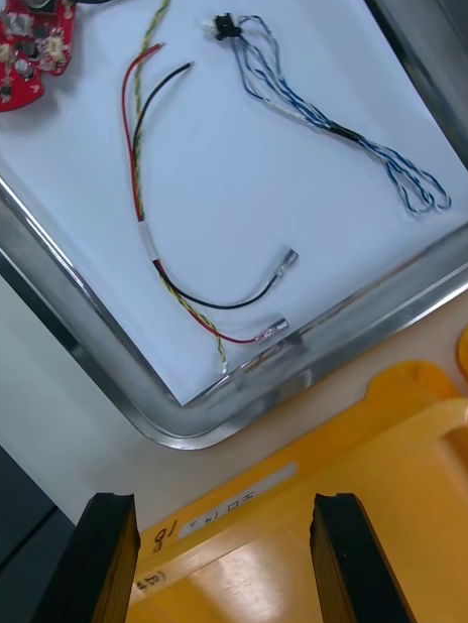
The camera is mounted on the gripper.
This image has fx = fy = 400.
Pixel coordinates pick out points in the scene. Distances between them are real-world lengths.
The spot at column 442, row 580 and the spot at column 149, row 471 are 22.3 cm apart.
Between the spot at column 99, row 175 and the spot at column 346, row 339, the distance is 16.7 cm.
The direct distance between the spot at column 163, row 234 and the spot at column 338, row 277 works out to 10.5 cm.
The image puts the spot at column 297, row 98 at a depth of 20.8 cm.
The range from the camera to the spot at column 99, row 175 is 22.7 cm.
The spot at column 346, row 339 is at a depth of 21.5 cm.
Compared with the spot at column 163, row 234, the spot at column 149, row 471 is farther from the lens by 5.0 cm.
